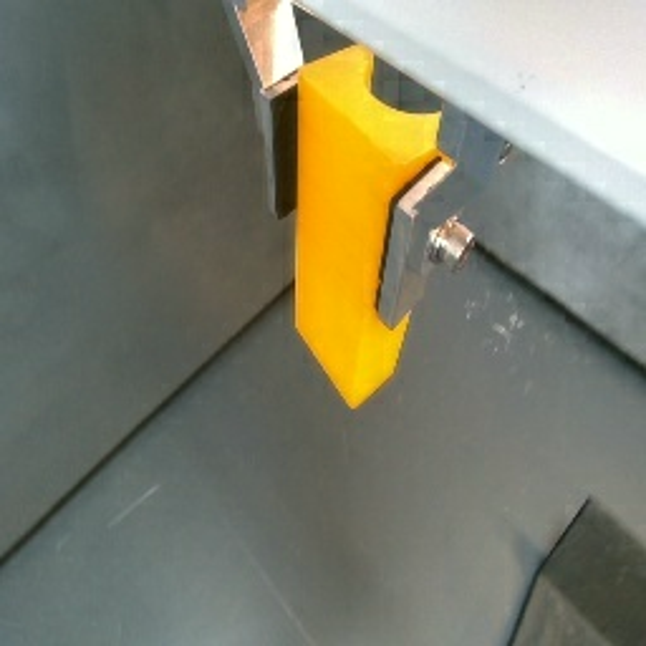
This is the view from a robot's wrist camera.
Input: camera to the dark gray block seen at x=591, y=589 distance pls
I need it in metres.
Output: 0.199 m
